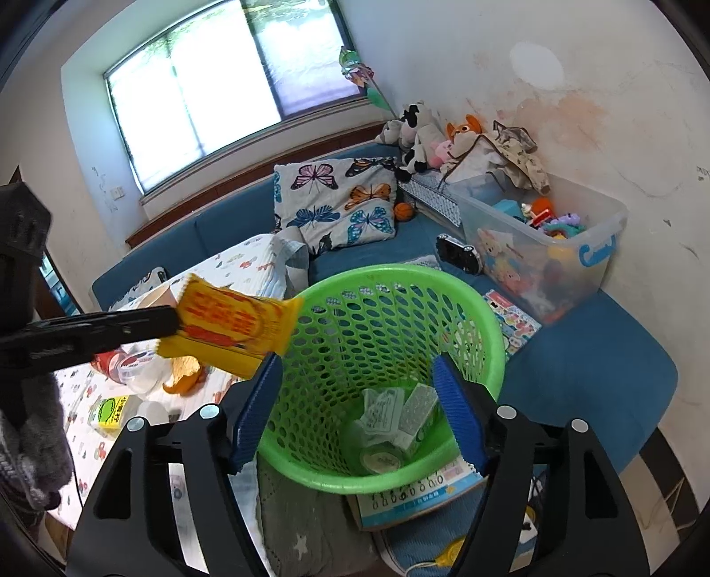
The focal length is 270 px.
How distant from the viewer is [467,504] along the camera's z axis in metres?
0.31

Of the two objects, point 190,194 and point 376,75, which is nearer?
point 376,75

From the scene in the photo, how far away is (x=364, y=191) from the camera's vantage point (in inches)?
47.31

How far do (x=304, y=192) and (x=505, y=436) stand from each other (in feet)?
4.11

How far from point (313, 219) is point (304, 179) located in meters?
0.20

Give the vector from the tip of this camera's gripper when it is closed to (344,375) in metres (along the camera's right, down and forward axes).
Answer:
(-0.022, 0.106, 0.294)

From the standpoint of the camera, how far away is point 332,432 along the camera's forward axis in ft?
1.23

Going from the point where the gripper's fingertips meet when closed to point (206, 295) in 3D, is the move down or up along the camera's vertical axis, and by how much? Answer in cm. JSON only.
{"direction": "up", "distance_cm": 3.0}

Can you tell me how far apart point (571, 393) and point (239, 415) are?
1.873 ft

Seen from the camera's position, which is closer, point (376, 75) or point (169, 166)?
point (376, 75)

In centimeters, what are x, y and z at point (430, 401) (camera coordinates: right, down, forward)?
(10.8, 17.1, 37.1)

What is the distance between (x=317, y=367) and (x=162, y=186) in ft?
7.29

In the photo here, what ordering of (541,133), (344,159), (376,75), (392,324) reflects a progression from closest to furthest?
1. (392,324)
2. (541,133)
3. (344,159)
4. (376,75)

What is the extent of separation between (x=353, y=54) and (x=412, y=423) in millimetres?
1537

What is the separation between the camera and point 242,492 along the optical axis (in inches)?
6.43

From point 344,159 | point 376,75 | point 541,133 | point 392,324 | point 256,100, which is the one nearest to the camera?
point 392,324

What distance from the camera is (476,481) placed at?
11.43 inches

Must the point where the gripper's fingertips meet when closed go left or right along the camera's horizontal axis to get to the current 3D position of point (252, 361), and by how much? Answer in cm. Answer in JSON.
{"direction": "left", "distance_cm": 7.2}

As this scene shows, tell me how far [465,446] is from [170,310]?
0.578 feet

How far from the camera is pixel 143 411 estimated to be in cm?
21.1

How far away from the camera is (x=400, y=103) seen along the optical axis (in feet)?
4.36

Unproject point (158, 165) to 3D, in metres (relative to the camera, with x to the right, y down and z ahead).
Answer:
(-1.657, -1.008, 1.669)

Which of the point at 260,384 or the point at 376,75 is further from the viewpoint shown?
the point at 376,75

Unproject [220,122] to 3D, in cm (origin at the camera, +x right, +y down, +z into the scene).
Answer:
(-106.2, -127.0, 165.5)

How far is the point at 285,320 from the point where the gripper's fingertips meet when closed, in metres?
0.09

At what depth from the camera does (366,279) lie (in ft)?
1.18

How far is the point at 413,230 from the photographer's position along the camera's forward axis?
1.12 m
